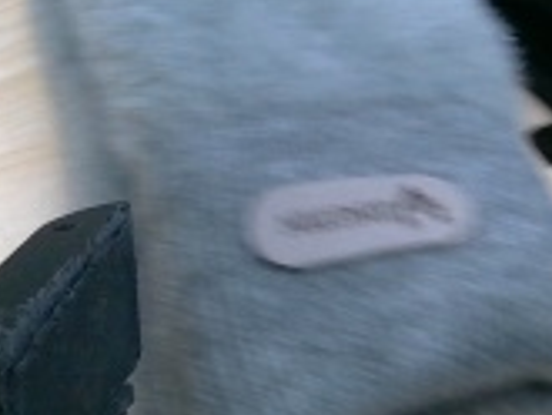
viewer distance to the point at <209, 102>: 159 millimeters
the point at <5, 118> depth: 201 millimeters
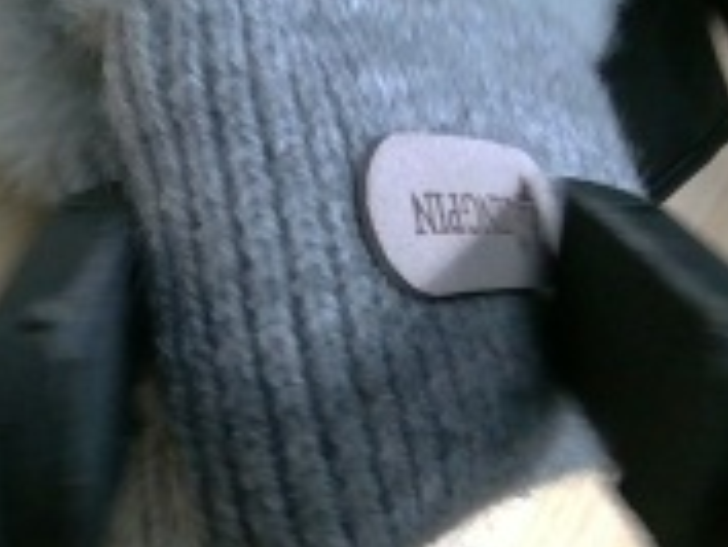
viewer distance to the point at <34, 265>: 81 millimeters
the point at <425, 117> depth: 99 millimeters
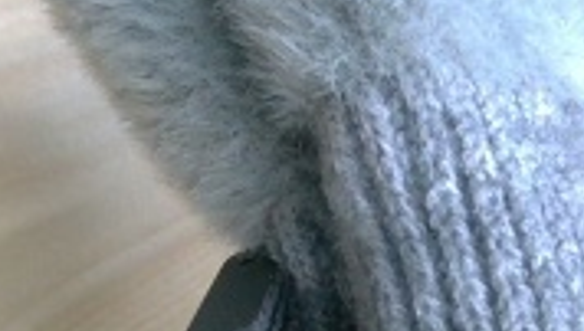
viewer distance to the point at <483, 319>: 73 millimeters
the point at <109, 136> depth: 219 millimeters
